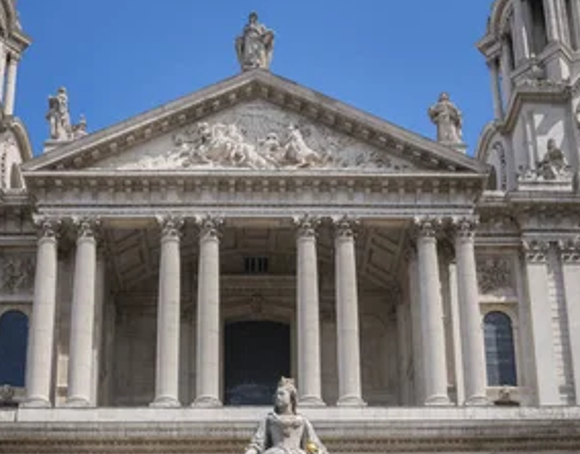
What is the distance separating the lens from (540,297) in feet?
129

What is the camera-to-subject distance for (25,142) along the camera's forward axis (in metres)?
50.0

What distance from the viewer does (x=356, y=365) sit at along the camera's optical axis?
120 ft

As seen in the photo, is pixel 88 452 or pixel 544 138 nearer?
pixel 88 452

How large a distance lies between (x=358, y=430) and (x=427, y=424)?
6.20ft

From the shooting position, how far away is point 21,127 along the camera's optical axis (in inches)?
1943

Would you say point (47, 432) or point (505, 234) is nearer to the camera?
point (47, 432)

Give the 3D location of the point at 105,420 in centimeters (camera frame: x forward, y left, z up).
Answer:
(3403, 504, -526)

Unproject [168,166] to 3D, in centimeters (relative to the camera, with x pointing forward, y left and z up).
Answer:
(3896, 378, 187)

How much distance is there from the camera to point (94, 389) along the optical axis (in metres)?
37.2

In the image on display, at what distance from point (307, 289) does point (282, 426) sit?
1969cm

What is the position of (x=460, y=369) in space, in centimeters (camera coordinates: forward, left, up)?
(3754, -508, -423)

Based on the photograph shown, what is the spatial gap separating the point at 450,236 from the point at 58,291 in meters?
12.2

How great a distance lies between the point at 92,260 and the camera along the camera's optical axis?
3744 centimetres

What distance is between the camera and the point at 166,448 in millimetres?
33736

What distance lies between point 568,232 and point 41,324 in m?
16.9

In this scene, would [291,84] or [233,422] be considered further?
[291,84]

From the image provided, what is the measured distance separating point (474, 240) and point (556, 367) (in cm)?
472

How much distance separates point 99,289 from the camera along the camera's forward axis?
127ft

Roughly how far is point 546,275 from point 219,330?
34.3ft

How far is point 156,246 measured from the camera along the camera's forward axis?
4066 cm
